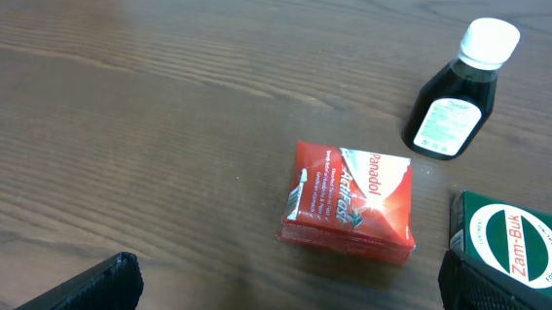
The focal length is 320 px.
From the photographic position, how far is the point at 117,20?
416 millimetres

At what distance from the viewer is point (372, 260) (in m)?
0.214

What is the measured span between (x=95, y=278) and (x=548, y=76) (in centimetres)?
45.2

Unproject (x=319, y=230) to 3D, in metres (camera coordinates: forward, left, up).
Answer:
(0.202, -0.028, -0.048)

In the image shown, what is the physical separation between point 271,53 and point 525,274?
0.305m

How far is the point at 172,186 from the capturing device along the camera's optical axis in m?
0.253

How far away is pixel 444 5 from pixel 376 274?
418mm

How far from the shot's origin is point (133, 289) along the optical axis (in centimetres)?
9.4

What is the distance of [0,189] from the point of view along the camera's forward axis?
0.252 meters

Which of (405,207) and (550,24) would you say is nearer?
(405,207)

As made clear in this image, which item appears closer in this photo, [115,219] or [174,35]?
[115,219]

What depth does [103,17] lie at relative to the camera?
0.419 metres

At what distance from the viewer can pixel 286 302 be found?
0.648 ft

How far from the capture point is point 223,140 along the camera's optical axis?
0.283 m

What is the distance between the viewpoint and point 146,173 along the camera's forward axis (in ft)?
0.855

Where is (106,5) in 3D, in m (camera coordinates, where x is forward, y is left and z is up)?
(0.443, 0.236, 0.209)

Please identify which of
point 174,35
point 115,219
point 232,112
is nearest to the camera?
point 115,219

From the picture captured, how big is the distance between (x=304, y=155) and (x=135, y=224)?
13.3 centimetres

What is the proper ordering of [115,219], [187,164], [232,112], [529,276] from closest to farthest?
[529,276], [115,219], [187,164], [232,112]

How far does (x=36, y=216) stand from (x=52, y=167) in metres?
0.046

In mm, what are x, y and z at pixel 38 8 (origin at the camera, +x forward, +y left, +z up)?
(436, 325, 201)

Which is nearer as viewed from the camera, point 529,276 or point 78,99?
point 529,276

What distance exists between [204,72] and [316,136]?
5.83 inches
